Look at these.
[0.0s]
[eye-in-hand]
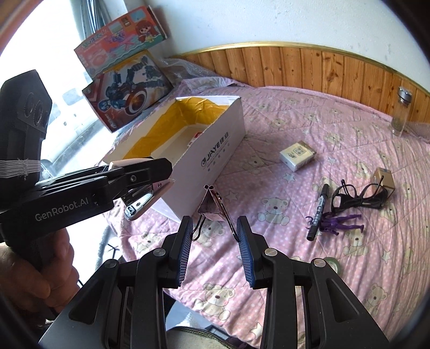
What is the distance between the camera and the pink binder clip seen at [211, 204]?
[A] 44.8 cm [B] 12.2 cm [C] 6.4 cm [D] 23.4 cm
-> B
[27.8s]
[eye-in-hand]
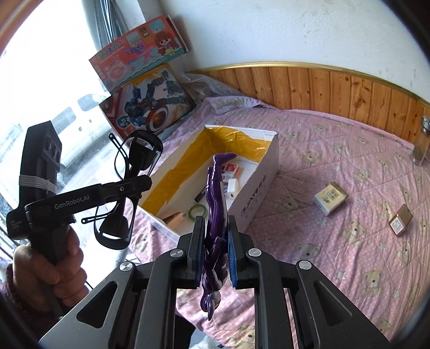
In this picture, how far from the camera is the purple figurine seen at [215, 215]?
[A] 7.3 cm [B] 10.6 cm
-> B
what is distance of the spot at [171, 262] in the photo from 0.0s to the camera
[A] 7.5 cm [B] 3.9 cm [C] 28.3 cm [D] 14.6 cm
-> A
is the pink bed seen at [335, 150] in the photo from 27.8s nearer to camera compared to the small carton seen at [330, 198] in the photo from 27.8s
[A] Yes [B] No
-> B
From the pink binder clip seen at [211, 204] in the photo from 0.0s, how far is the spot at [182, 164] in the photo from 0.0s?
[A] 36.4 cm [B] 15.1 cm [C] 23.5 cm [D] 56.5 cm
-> B
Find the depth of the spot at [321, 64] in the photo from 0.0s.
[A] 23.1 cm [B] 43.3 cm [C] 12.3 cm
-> B
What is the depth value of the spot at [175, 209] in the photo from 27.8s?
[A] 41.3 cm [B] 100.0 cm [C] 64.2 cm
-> A
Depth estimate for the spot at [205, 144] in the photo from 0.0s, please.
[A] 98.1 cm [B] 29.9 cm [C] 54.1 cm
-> B
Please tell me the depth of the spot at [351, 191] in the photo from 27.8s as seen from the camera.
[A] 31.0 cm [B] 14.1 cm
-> A
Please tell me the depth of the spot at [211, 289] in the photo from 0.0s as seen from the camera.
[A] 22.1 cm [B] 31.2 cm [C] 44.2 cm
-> A
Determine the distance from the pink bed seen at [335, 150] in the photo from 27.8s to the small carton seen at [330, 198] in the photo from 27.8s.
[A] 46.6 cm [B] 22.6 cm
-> B
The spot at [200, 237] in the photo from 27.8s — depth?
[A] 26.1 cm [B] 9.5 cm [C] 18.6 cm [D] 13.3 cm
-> B
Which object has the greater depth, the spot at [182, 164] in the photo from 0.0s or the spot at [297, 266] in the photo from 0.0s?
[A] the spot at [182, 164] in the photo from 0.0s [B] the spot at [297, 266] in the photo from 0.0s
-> A
